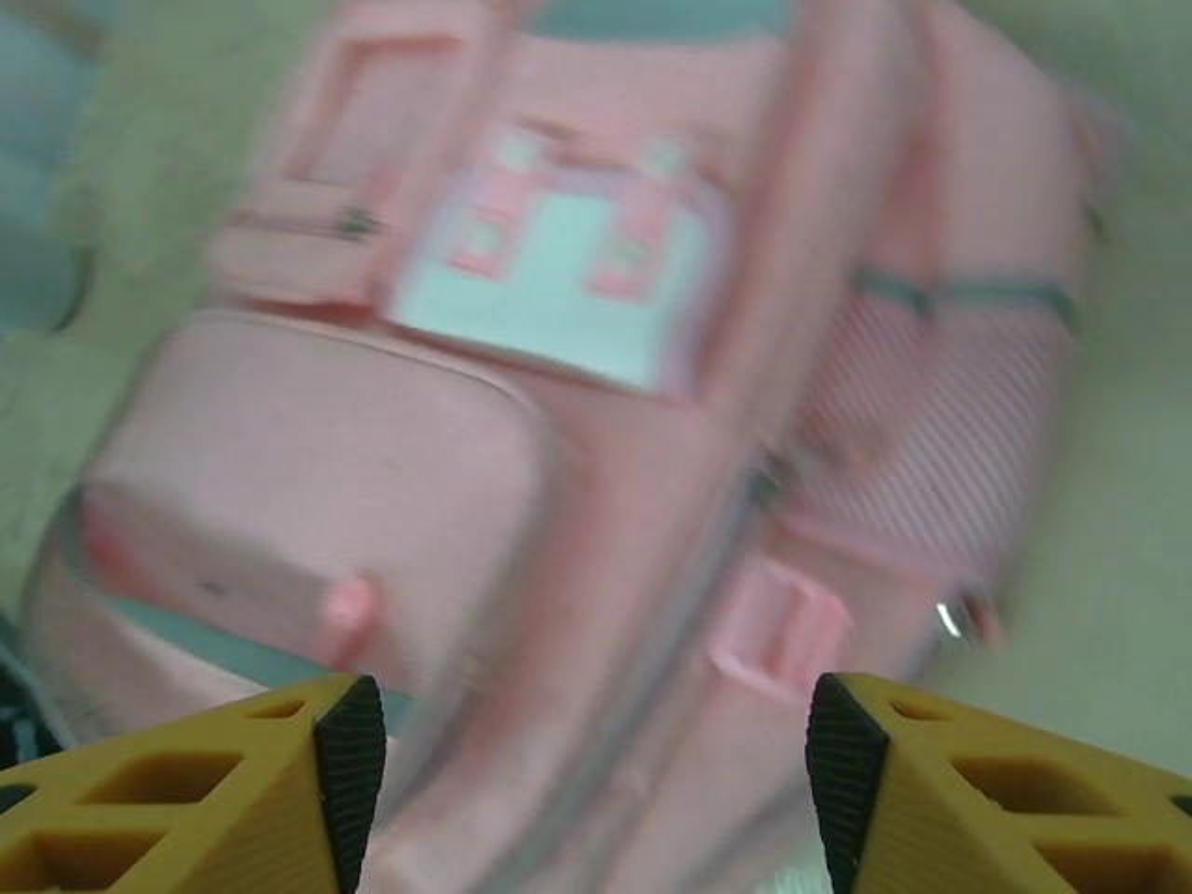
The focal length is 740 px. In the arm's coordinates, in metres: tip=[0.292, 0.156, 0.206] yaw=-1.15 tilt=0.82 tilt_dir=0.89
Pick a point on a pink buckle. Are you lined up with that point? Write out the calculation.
Pink buckle: pixel (785, 628)
Where the gripper would land if lowered straight down: (794, 663)
Error right in the picture ≈ -0.002 m
Error up in the picture ≈ 0.008 m
Picture right, in the arm's axes = (cos(yaw), sin(yaw)) = (cos(-1.15), sin(-1.15)) = (0.408, -0.913)
Picture up, in the arm's axes = (-sin(yaw), cos(yaw)) = (0.913, 0.408)
Move = error right · picture right + error up · picture up = -0.002 · (0.408, -0.913) + 0.008 · (0.913, 0.408) = (0.006, 0.005) m
New position = tip + move = (0.292, 0.156) + (0.006, 0.005) = (0.298, 0.161) m
Length of the move = √(0.006² + 0.005²) = 0.008 m
Lined up (within 0.02 m)? 0.008 < 0.02, so yes
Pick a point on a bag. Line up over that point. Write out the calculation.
Bag: pixel (541, 436)
Where the gripper would land if lowered straight down: (794, 663)
Error right in the picture ≈ -0.055 m
Error up in the picture ≈ 0.060 m
Picture right, in the arm's axes = (cos(yaw), sin(yaw)) = (cos(-1.15), sin(-1.15)) = (0.408, -0.913)
Picture up, in the arm's axes = (-sin(yaw), cos(yaw)) = (0.913, 0.408)
Move = error right · picture right + error up · picture up = -0.055 · (0.408, -0.913) + 0.060 · (0.913, 0.408) = (0.032, 0.075) m
New position = tip + move = (0.292, 0.156) + (0.032, 0.075) = (0.324, 0.231) m
Length of the move = √(0.032² + 0.075²) = 0.082 m
Already lined up (within 0.02 m)? 0.082 ≥ 0.02, so no
